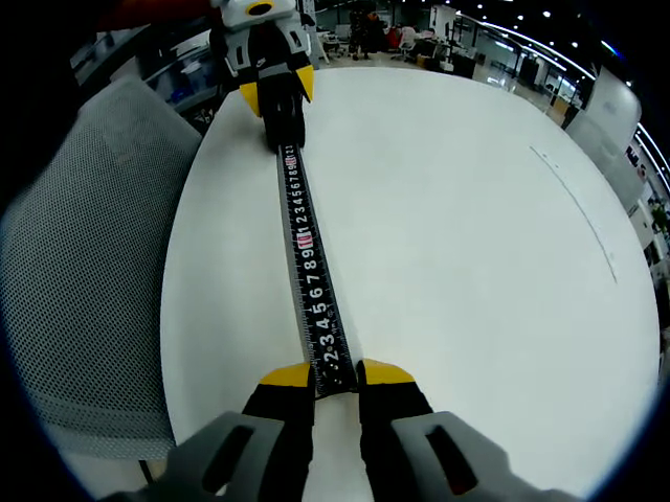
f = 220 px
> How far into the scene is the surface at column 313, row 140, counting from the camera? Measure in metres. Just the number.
0.239
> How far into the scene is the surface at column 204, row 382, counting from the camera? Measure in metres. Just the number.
0.119
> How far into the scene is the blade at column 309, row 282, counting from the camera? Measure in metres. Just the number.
0.145
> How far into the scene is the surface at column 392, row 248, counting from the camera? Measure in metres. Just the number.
0.165
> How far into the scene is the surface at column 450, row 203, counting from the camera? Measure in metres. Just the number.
0.187
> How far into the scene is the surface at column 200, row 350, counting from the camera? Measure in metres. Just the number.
0.130
